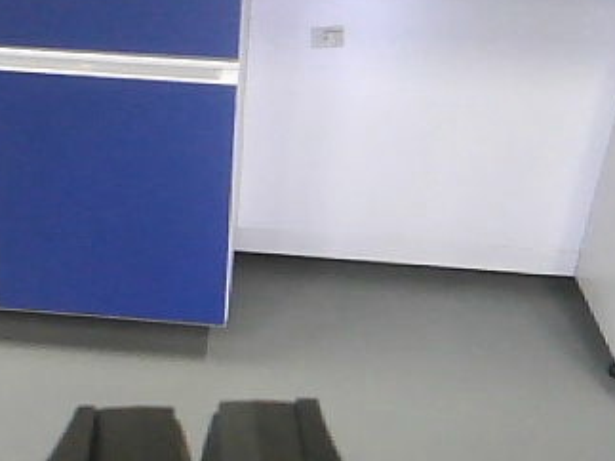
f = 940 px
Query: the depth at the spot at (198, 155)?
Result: about 54.4 inches
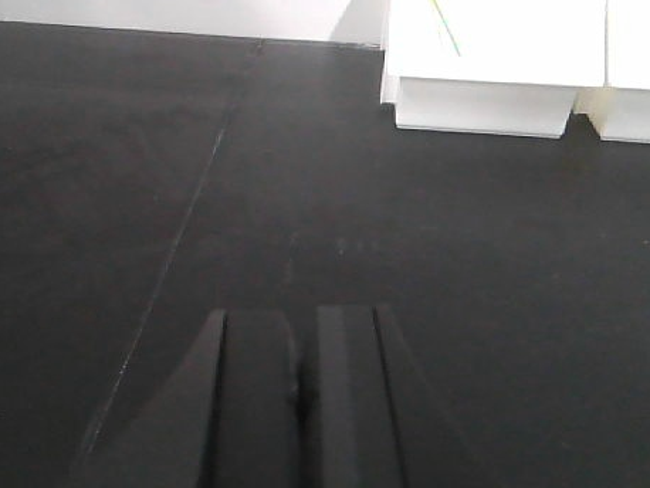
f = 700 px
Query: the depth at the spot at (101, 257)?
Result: about 15.9 inches
